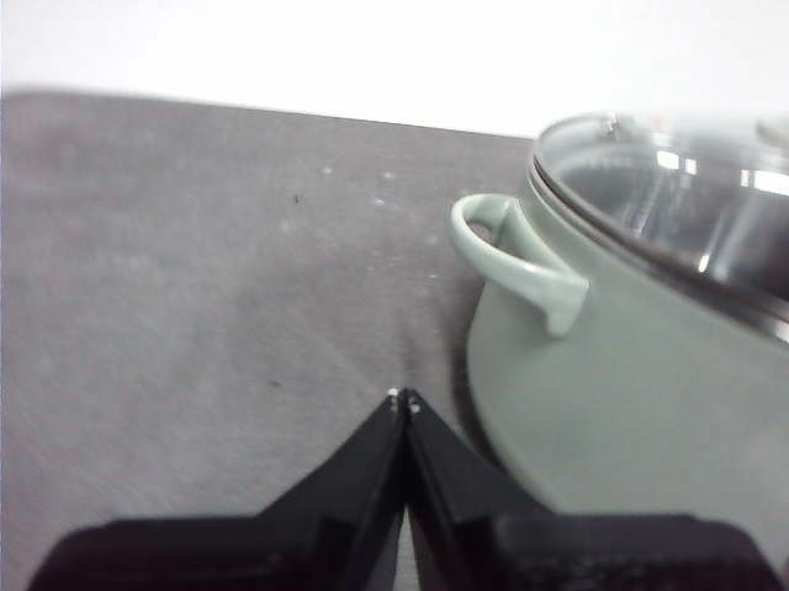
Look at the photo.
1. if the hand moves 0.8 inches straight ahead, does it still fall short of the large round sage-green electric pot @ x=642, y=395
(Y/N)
Y
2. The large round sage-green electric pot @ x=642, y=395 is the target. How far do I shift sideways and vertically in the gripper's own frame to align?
right by 3.1 inches, down by 1.0 inches
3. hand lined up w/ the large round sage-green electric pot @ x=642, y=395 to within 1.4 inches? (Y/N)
N
